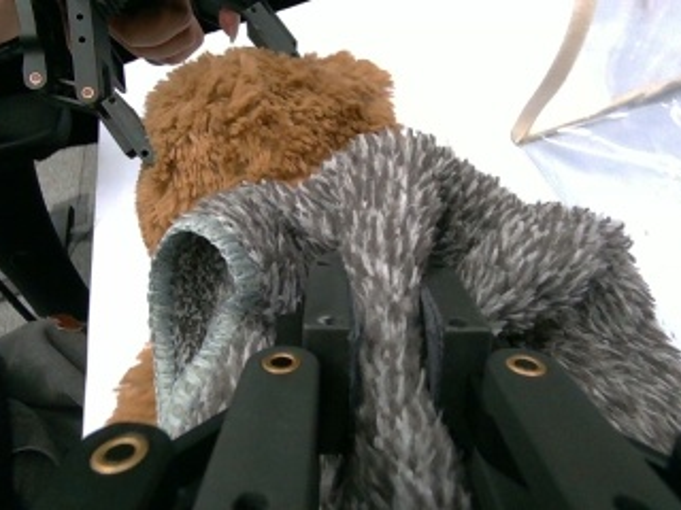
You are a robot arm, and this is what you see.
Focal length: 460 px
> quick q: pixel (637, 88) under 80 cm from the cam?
yes
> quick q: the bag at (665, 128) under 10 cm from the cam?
no
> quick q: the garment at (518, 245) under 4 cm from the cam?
no
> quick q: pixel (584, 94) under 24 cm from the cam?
no
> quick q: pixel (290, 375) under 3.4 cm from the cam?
no
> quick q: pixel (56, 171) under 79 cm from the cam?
no
